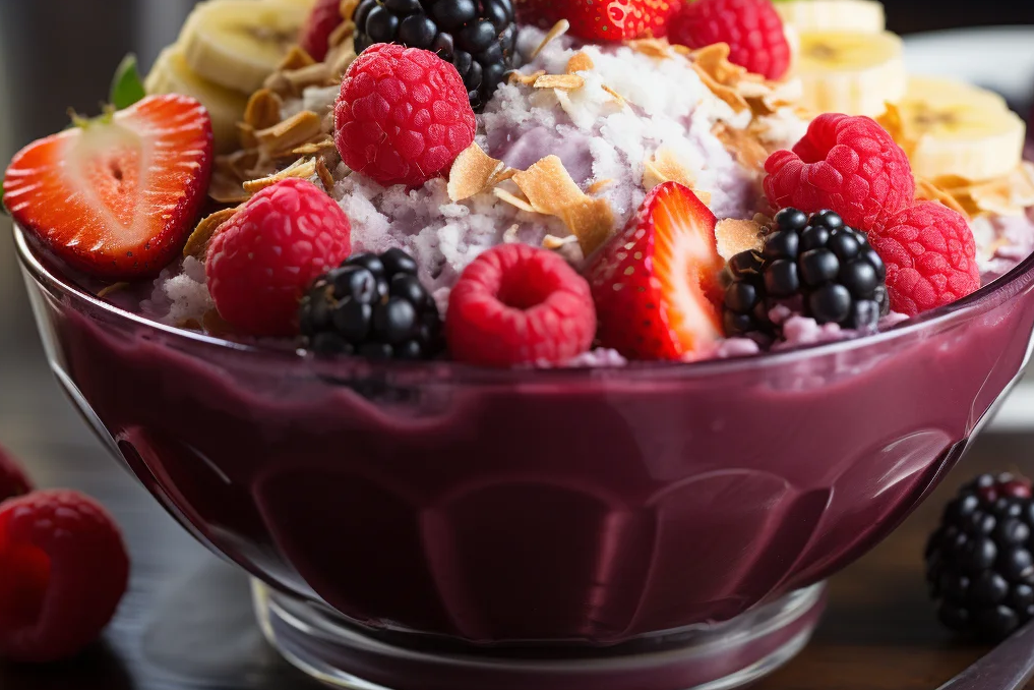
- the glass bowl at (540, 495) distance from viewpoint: 29.1cm.
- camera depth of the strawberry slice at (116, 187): 32.7cm.
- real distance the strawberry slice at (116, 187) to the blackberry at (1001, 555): 13.5cm.
